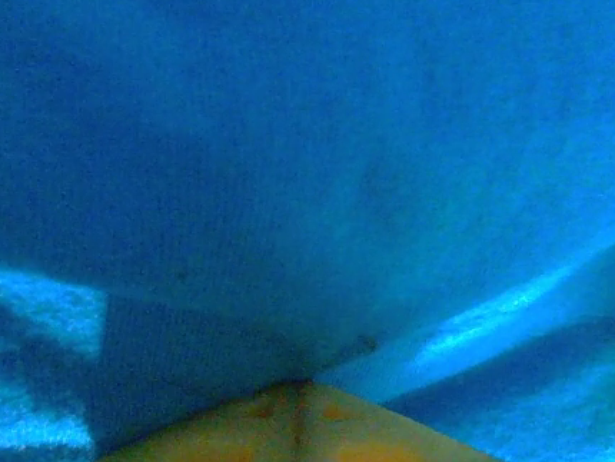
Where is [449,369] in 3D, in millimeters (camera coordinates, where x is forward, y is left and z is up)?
(96, -24, -23)

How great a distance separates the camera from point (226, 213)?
0.237 feet

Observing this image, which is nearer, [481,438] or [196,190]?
[196,190]

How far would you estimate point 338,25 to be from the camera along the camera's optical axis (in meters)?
0.068

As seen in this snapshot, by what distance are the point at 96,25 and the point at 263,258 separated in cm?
3.6

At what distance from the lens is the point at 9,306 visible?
2.70 inches

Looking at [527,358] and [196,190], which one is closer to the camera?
[196,190]

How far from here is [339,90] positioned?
0.071 meters

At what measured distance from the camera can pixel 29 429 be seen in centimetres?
7.4

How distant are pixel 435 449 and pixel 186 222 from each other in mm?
42

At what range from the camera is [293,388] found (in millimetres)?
87

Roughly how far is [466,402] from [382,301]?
28mm

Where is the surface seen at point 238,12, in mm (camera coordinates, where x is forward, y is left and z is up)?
(65, 8, 26)

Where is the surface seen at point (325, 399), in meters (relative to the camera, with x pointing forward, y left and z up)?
(0.082, -0.003, -0.024)

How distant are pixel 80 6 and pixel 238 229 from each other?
33 millimetres

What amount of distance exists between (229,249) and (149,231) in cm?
1.1

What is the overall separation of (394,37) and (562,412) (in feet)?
0.248

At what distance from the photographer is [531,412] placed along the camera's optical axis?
101 mm

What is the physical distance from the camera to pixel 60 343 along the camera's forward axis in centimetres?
7.2

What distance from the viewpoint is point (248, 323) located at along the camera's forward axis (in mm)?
80
